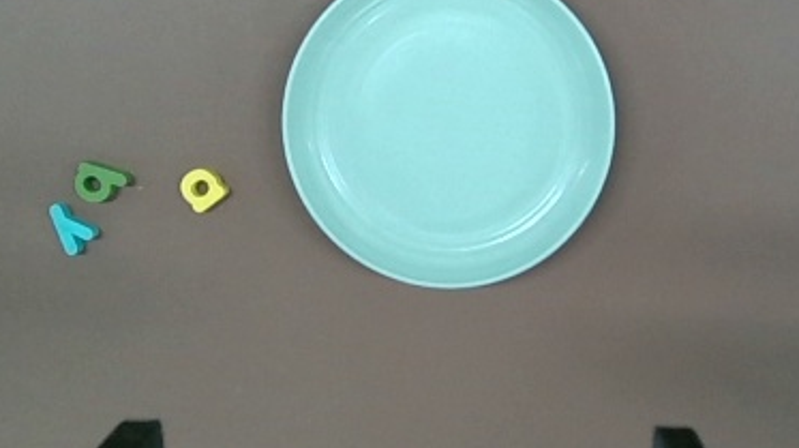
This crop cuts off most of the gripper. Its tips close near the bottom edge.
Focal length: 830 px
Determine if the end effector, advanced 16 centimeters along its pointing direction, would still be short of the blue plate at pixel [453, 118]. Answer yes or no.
Yes.
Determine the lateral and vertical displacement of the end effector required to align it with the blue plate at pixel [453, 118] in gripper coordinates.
0.4 centimeters to the right; 3.4 centimeters up.
